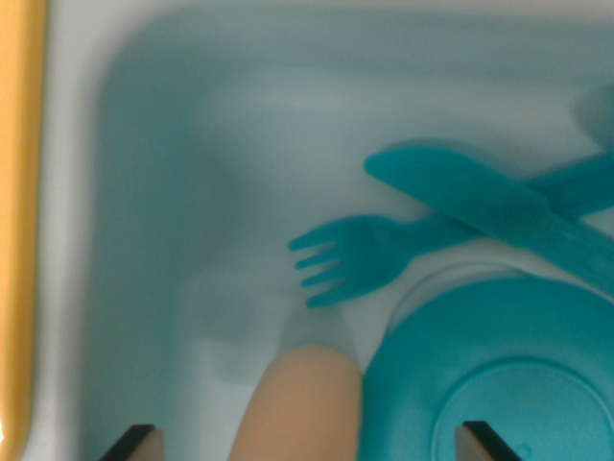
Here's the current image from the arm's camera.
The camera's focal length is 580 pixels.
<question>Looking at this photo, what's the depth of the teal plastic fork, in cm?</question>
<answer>17.9 centimeters.</answer>
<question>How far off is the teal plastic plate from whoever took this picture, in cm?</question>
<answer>17.1 centimeters.</answer>
